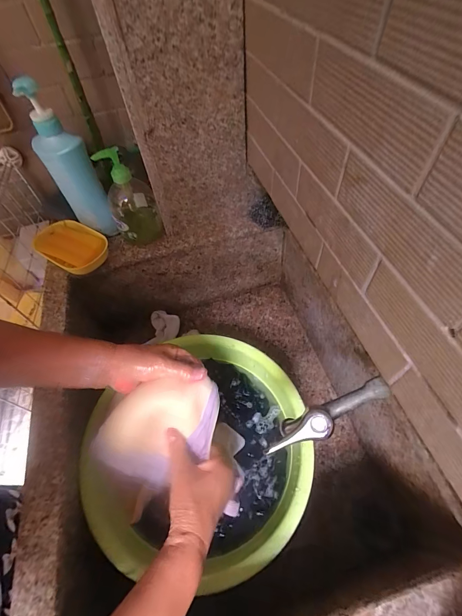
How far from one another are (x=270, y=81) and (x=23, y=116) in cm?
45.5

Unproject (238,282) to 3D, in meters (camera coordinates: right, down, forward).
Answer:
(0.019, -0.062, 0.711)

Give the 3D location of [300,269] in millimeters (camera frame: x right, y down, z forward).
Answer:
(139, -77, 578)

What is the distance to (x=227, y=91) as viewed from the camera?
411mm

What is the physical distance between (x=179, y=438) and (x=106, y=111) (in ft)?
1.957

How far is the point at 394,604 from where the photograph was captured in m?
0.262

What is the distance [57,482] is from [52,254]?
37.1 cm

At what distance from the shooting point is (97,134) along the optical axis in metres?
0.497

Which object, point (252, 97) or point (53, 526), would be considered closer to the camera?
point (53, 526)

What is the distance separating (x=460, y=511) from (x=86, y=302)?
683mm

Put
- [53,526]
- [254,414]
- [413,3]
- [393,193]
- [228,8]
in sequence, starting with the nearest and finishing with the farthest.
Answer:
[393,193]
[413,3]
[53,526]
[228,8]
[254,414]

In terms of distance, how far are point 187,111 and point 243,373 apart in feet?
1.445

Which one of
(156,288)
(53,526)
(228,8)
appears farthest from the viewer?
(156,288)

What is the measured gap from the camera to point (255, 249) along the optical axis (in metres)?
0.642

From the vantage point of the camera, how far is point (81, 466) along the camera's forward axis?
1.411 ft

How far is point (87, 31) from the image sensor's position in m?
0.448

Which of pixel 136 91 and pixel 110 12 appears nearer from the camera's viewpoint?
pixel 110 12

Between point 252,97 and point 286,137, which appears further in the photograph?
point 252,97

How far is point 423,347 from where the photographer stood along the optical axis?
213mm

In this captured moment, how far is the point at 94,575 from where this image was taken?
387 mm

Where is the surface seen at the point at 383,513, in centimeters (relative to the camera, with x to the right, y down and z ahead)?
(25.8, 34.9, 48.5)

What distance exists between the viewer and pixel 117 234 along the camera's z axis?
564mm

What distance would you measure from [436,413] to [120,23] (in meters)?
0.493
